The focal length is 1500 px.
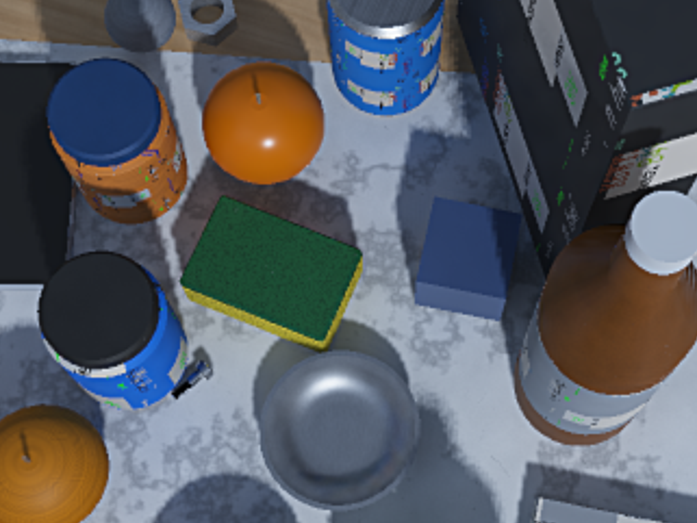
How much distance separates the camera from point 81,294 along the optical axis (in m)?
0.780

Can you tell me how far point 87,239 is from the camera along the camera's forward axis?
907mm

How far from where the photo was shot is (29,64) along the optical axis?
36.63 inches

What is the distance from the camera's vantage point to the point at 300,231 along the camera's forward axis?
2.843ft

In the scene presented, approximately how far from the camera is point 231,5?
3.048 ft

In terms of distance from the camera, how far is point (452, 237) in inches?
33.38

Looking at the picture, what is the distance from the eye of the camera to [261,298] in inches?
33.70

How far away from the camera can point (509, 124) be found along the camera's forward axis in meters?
0.867
